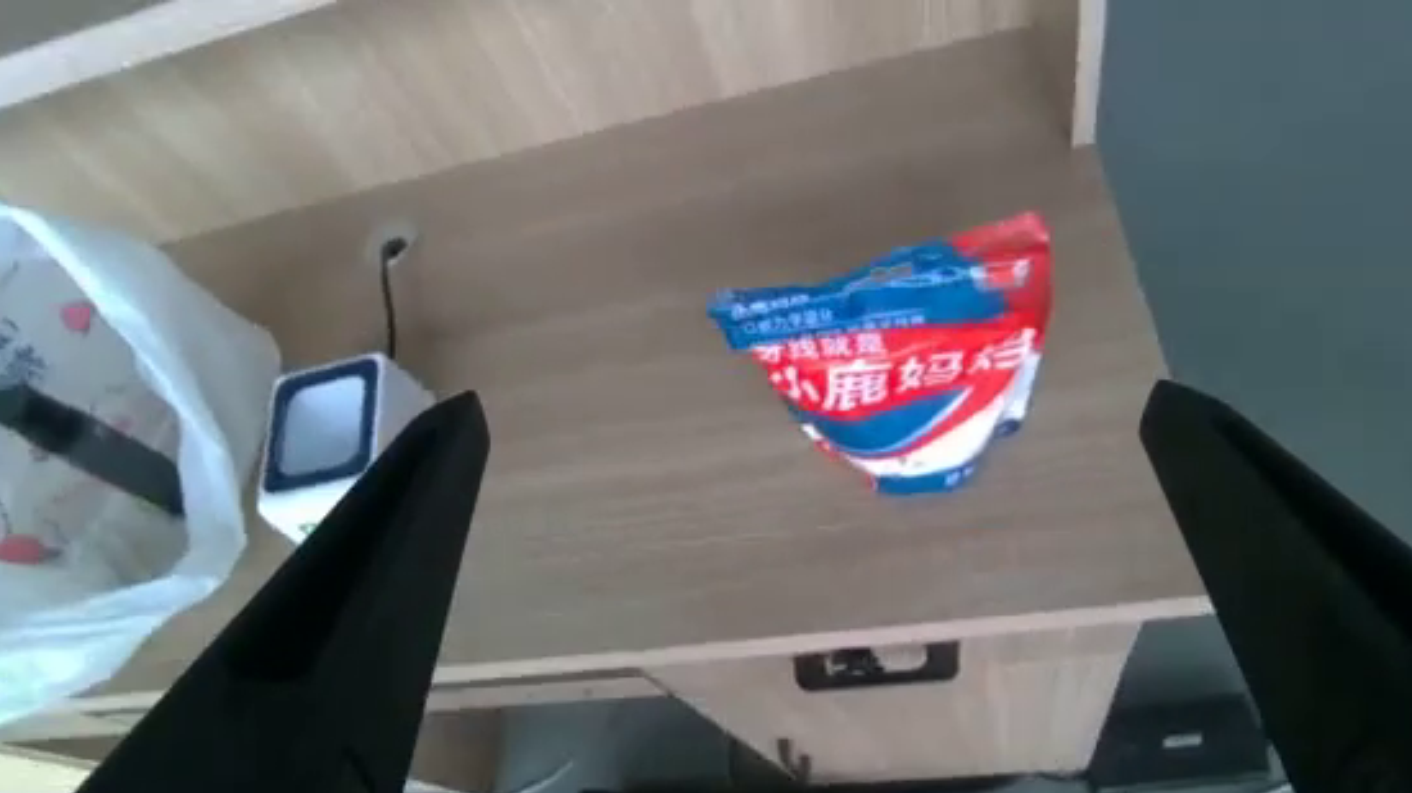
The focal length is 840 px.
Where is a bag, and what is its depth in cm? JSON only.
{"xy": [65, 311], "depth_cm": 65.4}
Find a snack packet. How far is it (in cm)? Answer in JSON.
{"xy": [897, 347], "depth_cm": 38.3}
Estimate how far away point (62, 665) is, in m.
0.53
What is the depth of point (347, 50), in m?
0.68
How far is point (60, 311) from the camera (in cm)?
65.1
